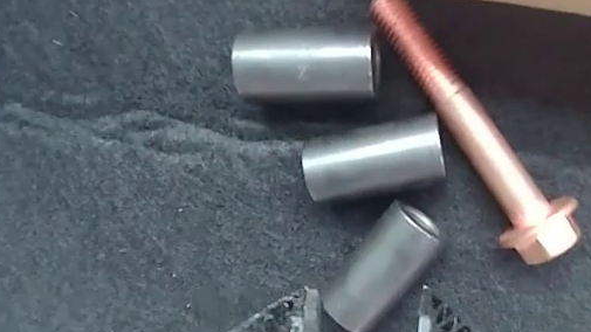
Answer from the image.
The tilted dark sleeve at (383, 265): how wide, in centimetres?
1.8

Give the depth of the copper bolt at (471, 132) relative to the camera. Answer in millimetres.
136

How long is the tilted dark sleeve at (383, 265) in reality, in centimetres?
3.9

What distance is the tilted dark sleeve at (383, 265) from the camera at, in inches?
5.5

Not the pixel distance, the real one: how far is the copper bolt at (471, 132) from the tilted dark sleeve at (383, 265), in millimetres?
41

